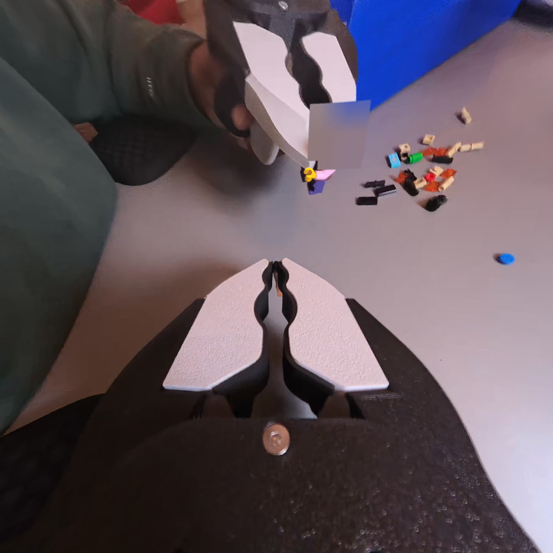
[request] how far is point x=213, y=267 from point x=551, y=518 in real life
[reply] 243 mm
[request] How far away does point x=371, y=153 sit from the point where this was shot?
[reply] 232 mm
[request] Report the depth value at point x=46, y=126.
[reply] 222 mm
[request] Need to know the nearer one: point x=253, y=34 or point x=213, y=267.
[reply] point x=253, y=34
